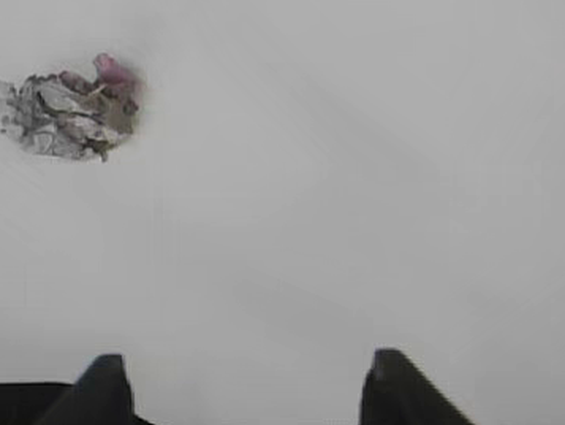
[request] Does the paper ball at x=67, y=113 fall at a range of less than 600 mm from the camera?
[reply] yep
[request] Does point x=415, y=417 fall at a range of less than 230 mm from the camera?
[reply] yep
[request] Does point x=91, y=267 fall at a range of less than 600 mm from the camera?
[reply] yep
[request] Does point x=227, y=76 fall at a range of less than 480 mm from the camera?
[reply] yep
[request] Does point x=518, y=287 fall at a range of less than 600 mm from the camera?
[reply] yep
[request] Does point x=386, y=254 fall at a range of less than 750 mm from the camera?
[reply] yep
